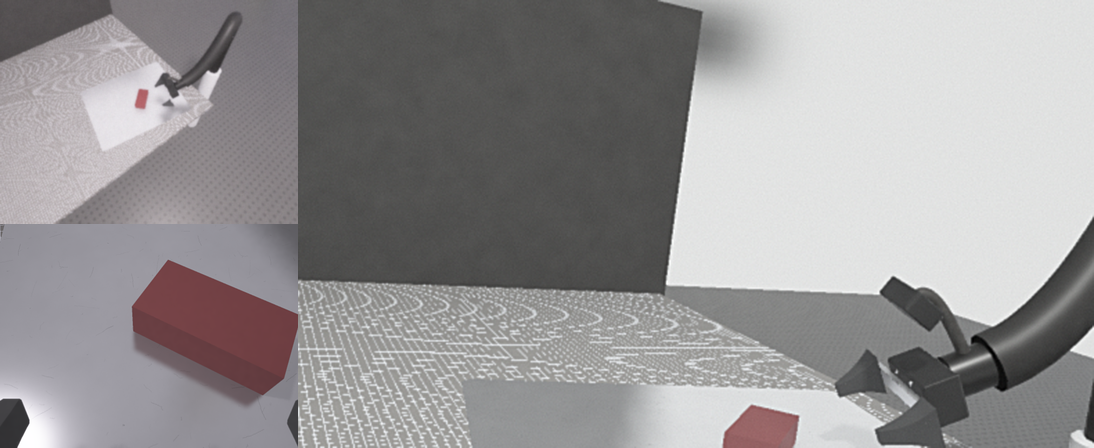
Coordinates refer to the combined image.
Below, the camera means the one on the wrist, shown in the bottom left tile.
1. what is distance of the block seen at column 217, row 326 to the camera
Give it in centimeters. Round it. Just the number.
17
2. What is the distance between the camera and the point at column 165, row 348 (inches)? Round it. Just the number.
8
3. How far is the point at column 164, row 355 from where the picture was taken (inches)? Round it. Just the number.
7
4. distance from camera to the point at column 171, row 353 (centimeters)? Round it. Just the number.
19
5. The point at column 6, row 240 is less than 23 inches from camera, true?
yes
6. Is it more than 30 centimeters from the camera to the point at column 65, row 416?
no
